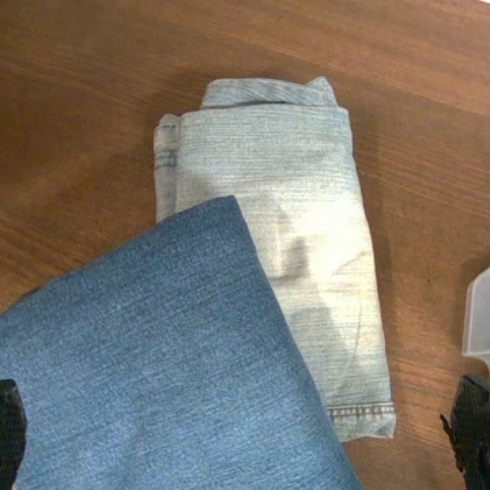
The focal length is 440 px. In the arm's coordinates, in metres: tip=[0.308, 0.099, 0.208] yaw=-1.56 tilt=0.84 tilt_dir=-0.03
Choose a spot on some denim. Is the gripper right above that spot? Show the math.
Denim: pixel (146, 351)
Spot straight below the gripper: (225, 416)
Gap right in the picture ≈ -0.042 m
Gap up in the picture ≈ 0.031 m
Picture right, in the arm's axes = (cos(yaw), sin(yaw)) = (cos(-1.56), sin(-1.56)) = (0.011, -1.000)
Picture up, in the arm's axes = (-sin(yaw), cos(yaw)) = (1.000, 0.011)
Move = gap right × picture right + gap up × picture up = -0.042 × (0.011, -1.000) + 0.031 × (1.000, 0.011) = (0.031, 0.042) m
New position = tip + move = (0.308, 0.099) + (0.031, 0.042) = (0.339, 0.141) m
Distance to move = √(0.031² + 0.042²) = 0.052 m
Lined up (within 0.02 m)? 0.052 ≥ 0.02, so no
